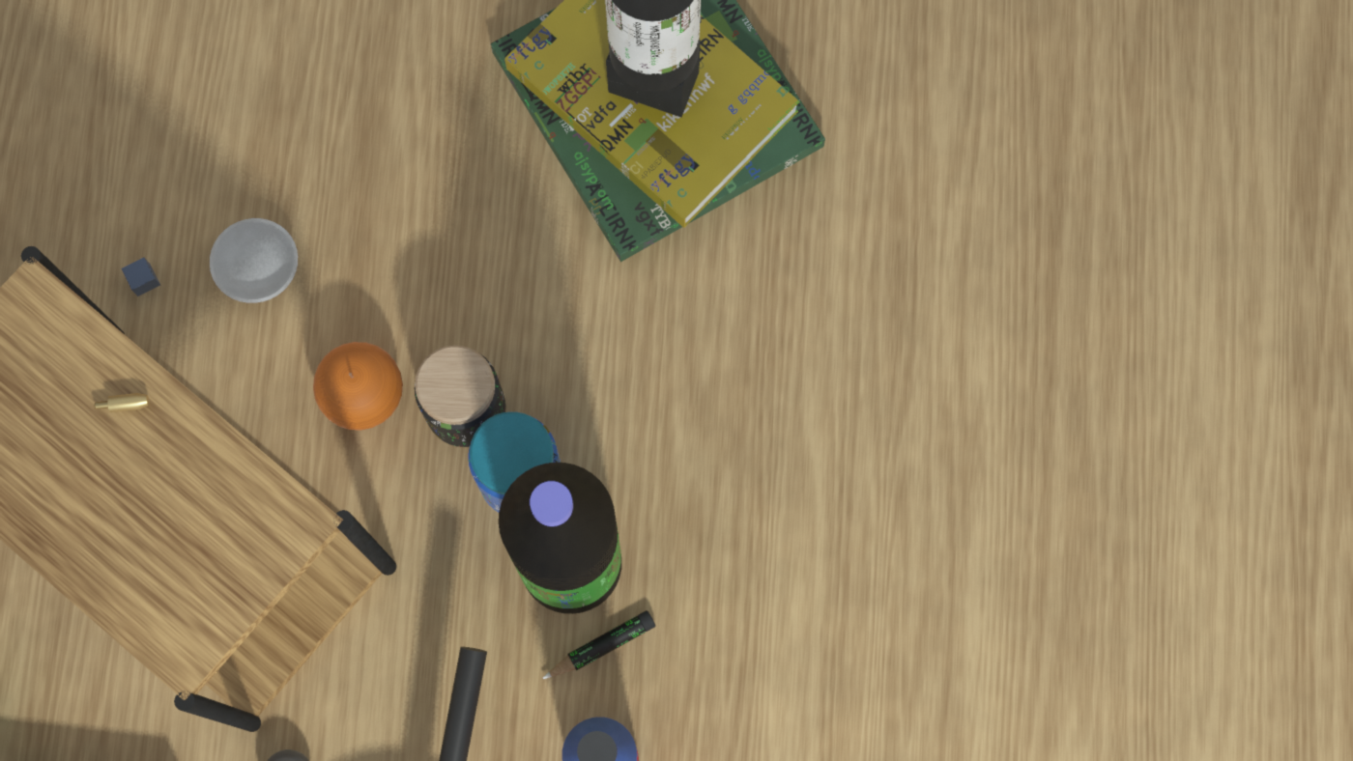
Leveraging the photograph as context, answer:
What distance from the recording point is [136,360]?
5.105ft

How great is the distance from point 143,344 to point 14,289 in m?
0.255

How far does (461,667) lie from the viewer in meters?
1.635

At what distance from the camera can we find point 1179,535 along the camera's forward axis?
1784mm

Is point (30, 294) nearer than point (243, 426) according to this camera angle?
Yes

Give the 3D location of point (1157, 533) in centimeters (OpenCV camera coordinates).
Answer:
(41.5, 13.2, 178.4)

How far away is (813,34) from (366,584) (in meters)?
0.639

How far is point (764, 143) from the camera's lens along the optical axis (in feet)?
6.029

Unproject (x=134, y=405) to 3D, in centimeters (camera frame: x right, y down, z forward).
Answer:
(-40.3, 1.8, 153.7)

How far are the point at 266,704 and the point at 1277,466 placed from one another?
0.893 m

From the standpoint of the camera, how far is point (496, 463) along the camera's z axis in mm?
1677

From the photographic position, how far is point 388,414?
5.788 ft

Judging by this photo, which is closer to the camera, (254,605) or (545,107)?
(254,605)

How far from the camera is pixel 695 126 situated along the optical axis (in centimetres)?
181.6

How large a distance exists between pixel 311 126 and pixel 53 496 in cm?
47.8

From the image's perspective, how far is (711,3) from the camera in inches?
73.57

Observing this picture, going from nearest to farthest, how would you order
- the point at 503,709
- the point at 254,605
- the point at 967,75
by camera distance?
the point at 254,605 < the point at 503,709 < the point at 967,75
